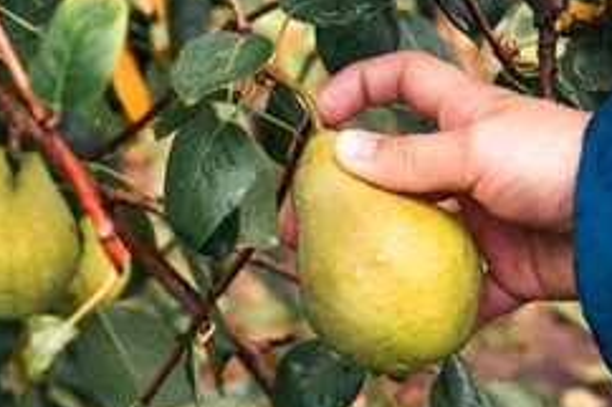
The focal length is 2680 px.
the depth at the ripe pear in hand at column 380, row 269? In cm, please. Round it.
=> Around 101 cm.
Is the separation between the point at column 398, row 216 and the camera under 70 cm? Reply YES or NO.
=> NO
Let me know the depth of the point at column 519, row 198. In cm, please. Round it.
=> 105 cm, roughly.
